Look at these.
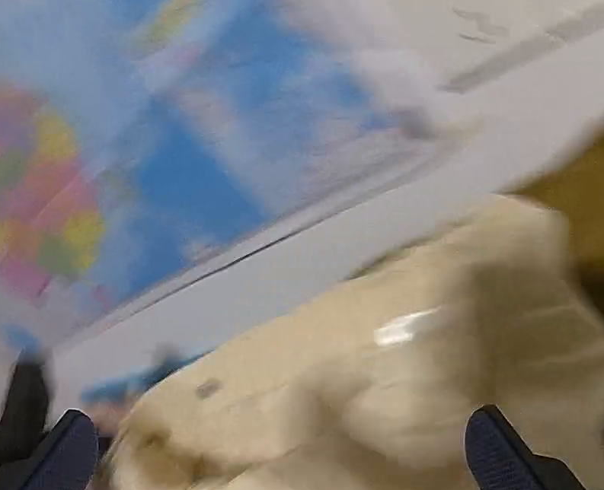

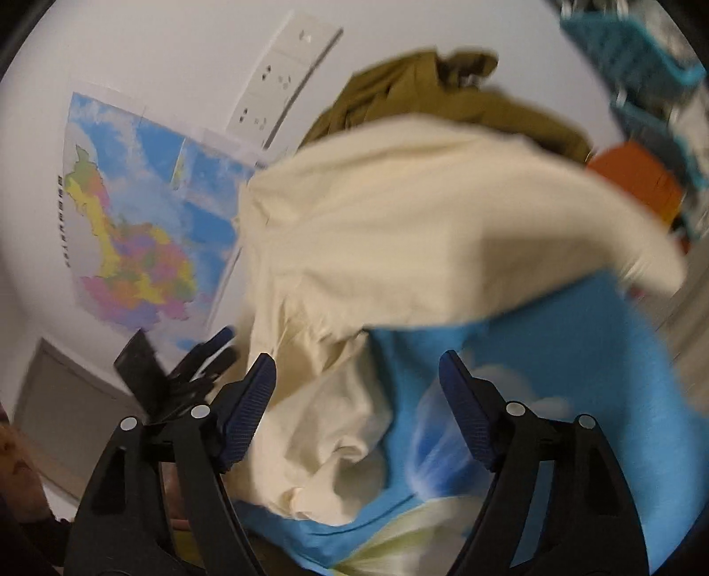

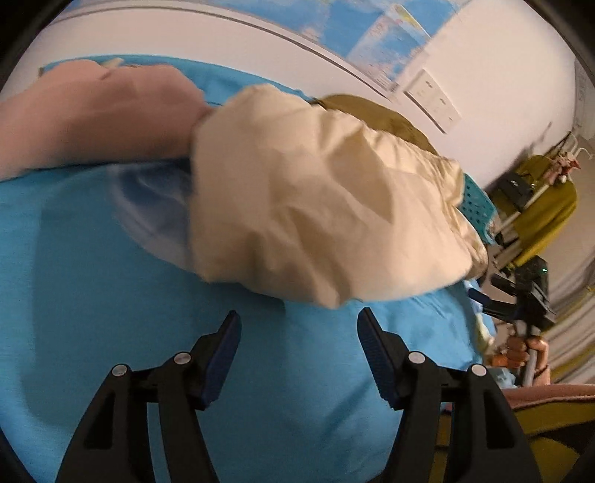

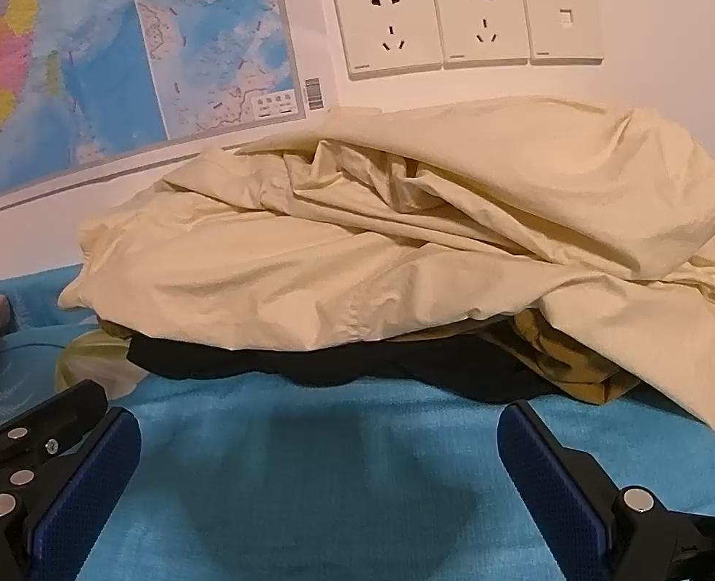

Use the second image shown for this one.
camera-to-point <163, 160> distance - 15.6 inches
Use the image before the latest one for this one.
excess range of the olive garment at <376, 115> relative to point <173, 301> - 7.6 inches
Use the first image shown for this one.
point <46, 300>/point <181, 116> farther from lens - Point <46, 300>
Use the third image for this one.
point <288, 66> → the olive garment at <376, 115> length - 7.1 inches
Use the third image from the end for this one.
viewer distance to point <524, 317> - 4.8 inches
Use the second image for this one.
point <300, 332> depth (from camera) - 8.3 inches
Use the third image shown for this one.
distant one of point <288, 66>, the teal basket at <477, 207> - The teal basket at <477, 207>
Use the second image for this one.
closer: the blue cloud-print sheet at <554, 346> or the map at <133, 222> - The blue cloud-print sheet
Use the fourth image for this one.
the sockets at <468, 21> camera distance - 12.9 inches
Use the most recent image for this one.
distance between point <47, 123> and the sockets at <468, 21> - 16.0 inches
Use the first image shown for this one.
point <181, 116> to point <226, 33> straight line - 3.1 inches
